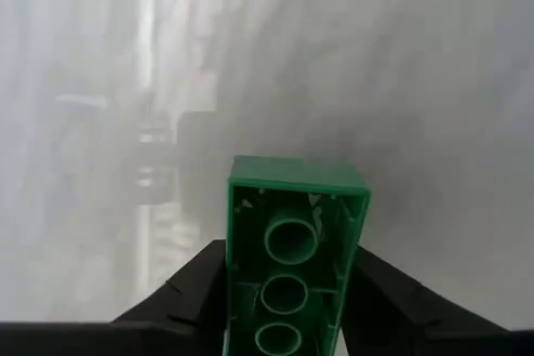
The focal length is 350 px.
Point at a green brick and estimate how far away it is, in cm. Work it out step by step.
Pixel: (297, 216)
Edge pixels: (226, 266), (349, 276)
Span in the image = √((349 − 226)² + (276 − 266)²) = 123 px
Real span ≈ 2.9 cm
Distance = focal length × real span / span in the image = 350 × 2.9 / 123 = 8.3 cm
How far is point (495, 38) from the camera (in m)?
0.098
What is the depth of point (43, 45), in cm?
10.2
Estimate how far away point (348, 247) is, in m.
0.080
